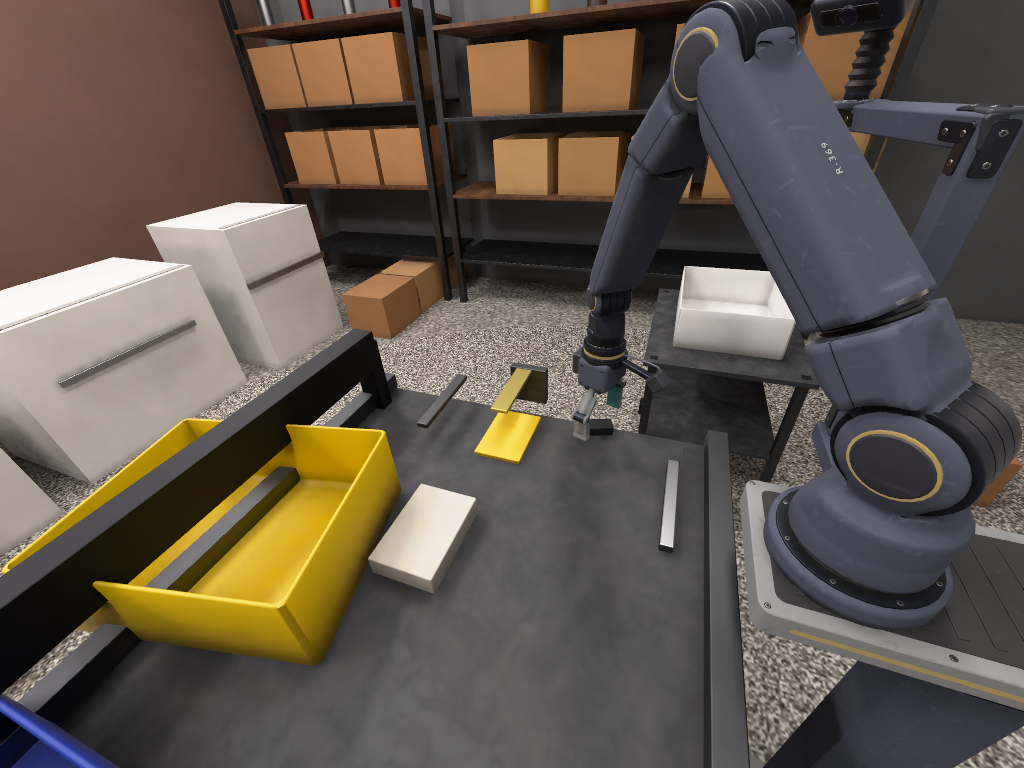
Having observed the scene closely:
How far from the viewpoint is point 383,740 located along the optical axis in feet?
1.307

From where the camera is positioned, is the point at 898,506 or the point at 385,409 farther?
the point at 385,409

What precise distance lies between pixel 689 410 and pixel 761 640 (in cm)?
75.0

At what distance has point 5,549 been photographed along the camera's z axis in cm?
162.4

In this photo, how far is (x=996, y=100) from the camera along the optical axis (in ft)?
7.253

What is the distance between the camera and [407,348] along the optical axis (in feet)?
9.223

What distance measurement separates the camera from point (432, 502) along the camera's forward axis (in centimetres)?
59.2

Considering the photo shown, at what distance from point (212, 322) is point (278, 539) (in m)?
2.227

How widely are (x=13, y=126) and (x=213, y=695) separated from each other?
330.5 centimetres

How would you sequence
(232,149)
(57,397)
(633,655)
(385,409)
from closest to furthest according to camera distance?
1. (633,655)
2. (385,409)
3. (57,397)
4. (232,149)

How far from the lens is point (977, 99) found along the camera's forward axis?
7.322 feet

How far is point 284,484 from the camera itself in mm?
640

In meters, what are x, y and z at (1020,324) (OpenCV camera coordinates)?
(3.199, -0.374, 2.672)

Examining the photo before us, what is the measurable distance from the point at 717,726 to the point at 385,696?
31.1 cm

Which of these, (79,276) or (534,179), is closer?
(79,276)

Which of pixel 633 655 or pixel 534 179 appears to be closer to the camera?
pixel 633 655

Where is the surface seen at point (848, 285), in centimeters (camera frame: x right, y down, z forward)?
(22.2, -6.5, 28.0)

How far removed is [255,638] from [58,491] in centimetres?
228.7

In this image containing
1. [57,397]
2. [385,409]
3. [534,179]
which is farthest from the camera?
[534,179]

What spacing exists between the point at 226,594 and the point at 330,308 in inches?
107.69

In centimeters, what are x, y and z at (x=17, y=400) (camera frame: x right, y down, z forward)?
(-192.4, 6.4, 165.3)

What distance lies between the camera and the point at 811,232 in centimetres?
28.8

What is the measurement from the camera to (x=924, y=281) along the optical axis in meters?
0.287
